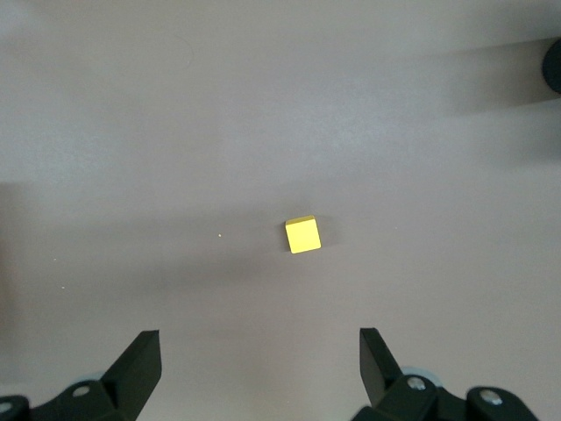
> From this vantage point, how far off is the surface at (445,133) in inches? Return JSON.
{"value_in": 22.3}
> Is the distance from the camera to the surface at (155,52) greater than the distance to the surface at (131,386)? Return JSON.
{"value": true}
> camera to the surface at (537,99) distance pls
[inches] Return JSON.
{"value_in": 21.8}
> Give me the direct distance from the surface at (336,364) to the surface at (155,52). [inches] Return JSON.
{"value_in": 25.3}
